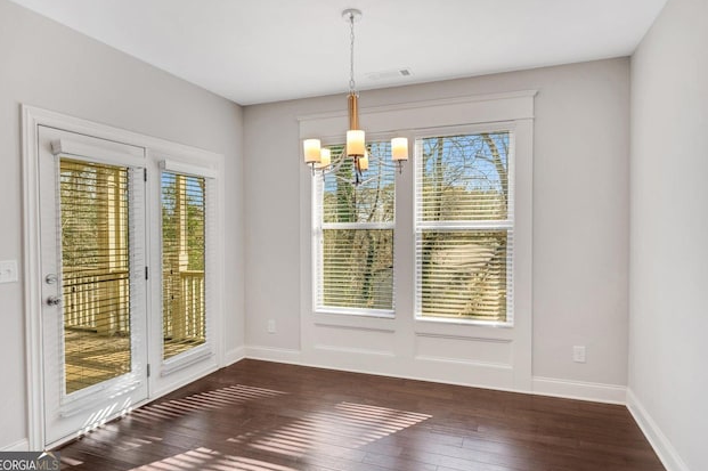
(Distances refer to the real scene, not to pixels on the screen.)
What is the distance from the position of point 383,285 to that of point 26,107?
119 inches

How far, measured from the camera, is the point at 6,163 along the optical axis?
242 cm

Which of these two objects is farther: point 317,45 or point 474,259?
point 474,259

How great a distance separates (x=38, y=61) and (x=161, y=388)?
8.48 feet

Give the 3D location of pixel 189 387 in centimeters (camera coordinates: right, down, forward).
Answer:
(-147, 136, 374)

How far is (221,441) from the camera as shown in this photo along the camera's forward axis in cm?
277

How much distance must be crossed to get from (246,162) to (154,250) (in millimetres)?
1527

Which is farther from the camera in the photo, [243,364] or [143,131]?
[243,364]

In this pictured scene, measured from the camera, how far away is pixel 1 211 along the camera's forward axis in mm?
2399

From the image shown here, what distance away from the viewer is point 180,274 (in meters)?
3.75

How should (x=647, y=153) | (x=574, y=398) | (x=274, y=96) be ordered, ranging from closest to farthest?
(x=647, y=153) → (x=574, y=398) → (x=274, y=96)

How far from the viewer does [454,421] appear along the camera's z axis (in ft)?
10.00

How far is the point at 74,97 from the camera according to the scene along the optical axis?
111 inches

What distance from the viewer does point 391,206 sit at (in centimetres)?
403

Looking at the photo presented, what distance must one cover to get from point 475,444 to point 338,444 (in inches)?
35.3

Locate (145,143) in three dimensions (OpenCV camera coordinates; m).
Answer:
(-1.68, -0.74, 3.34)

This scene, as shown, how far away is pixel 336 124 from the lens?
417cm

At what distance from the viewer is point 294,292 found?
438 centimetres

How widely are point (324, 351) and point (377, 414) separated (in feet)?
3.99

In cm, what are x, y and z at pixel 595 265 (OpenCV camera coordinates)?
(195, 24, 338)

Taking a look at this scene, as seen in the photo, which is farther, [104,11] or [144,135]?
[144,135]

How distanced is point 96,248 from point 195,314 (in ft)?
3.98

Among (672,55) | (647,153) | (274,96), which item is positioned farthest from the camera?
(274,96)
